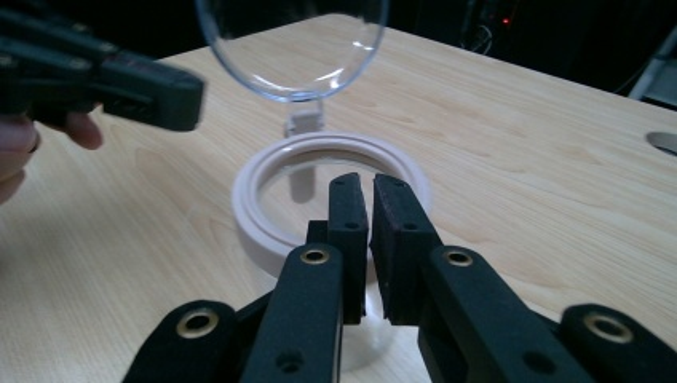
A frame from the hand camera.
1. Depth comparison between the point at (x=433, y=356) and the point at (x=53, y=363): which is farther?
The point at (x=53, y=363)
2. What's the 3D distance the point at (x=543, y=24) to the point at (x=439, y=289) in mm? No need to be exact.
1769 mm
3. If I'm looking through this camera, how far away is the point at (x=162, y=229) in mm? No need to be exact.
242 mm
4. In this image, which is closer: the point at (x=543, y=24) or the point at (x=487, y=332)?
The point at (x=487, y=332)
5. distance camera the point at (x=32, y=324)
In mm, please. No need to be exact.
187 mm
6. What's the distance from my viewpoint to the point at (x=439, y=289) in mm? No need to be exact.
64 mm
